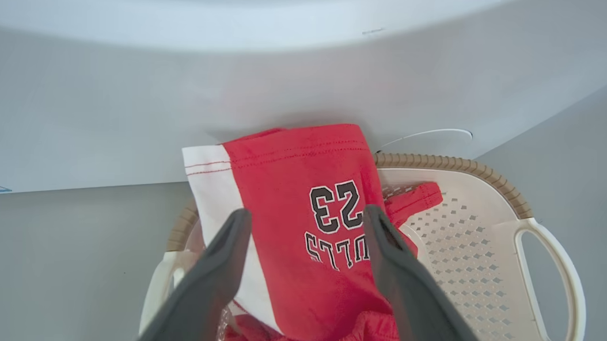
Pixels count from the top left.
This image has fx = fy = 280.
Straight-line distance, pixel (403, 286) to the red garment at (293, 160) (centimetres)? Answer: The estimated distance from the red garment at (293, 160) to pixel (403, 286) is 12.1 cm.
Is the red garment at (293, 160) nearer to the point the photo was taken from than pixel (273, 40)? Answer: no
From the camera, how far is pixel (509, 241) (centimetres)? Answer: Measured from the camera, pixel (509, 241) is 22.6 cm away.
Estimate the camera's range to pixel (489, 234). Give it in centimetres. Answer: Seen from the camera, pixel (489, 234) lies at a depth of 24.2 cm.
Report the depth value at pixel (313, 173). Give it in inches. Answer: Pixel (313, 173) lies at roughly 7.1 in from the camera.
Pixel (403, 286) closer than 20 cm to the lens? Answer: yes
